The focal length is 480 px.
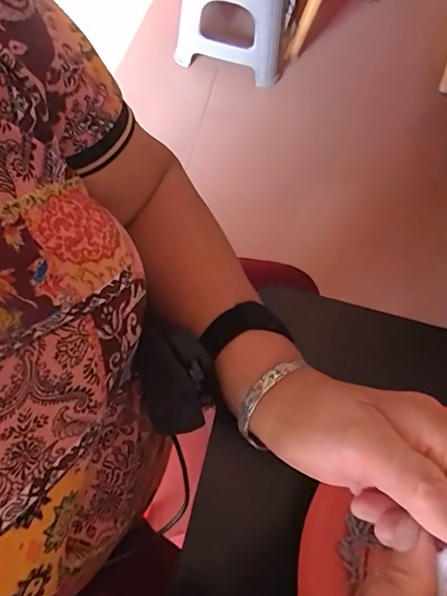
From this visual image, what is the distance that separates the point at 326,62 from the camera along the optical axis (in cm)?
159.8

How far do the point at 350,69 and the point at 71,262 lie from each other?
1.621 m

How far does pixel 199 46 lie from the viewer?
51.32 inches

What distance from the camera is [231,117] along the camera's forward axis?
167.1 cm

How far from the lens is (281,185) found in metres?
1.656

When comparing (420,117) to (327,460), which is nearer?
(327,460)

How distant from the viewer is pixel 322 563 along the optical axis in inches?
12.12

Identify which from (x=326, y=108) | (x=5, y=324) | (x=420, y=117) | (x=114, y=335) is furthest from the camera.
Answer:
(x=326, y=108)

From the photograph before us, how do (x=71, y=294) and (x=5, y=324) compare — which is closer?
(x=5, y=324)

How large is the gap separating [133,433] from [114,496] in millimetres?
42

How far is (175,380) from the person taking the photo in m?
0.277

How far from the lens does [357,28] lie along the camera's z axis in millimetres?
1553

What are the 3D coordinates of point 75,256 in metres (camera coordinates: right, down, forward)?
(-0.075, -0.022, 0.243)

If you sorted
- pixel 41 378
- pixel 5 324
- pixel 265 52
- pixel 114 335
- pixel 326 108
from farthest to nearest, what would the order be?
pixel 326 108 > pixel 265 52 > pixel 114 335 > pixel 41 378 > pixel 5 324

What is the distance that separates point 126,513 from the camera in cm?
34.6

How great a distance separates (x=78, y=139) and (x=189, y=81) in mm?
1501

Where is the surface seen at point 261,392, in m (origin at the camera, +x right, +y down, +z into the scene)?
(0.020, 0.050, 0.267)

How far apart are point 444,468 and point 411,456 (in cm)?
1.6

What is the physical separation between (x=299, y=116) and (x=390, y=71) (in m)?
0.321

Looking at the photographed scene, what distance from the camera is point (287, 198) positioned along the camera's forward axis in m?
1.632

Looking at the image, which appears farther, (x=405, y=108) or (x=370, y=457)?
(x=405, y=108)

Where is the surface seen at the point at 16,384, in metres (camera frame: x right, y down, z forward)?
(-0.092, 0.038, 0.217)

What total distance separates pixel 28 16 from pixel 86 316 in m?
0.146
